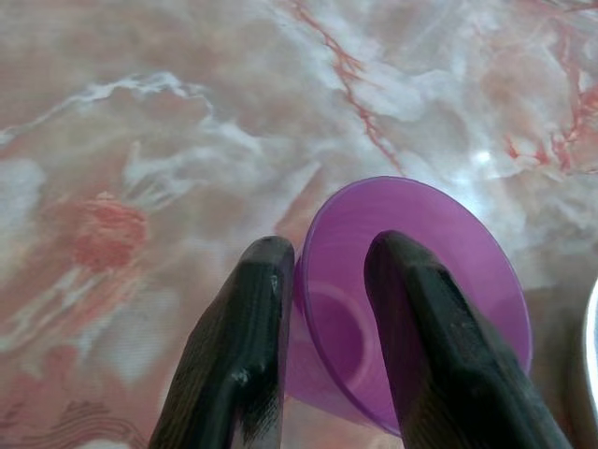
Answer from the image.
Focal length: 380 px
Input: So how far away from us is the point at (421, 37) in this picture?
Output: 12.2 in
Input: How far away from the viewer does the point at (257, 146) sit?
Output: 8.8 in
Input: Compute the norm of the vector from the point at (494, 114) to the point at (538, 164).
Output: 1.9 in
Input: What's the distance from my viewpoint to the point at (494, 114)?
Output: 11.0 in
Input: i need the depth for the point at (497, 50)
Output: 12.6 in
